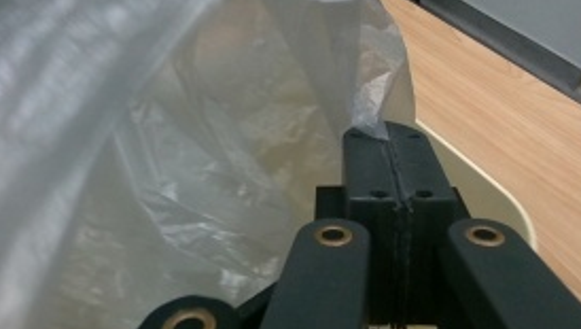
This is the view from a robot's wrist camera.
Compare the depth of the spot at pixel (372, 228) and the spot at pixel (423, 145); which is closer to the camera?
Answer:
spot at pixel (372, 228)
Check which of the spot at pixel (452, 13) and the spot at pixel (365, 238) is farther from the camera.
Answer:
spot at pixel (452, 13)
camera to the spot at pixel (427, 226) distance pls
Answer in millimeters. Number only.
Answer:
80
Depth to the spot at pixel (380, 249), please. Answer in millimeters. Number only.
Answer:
81
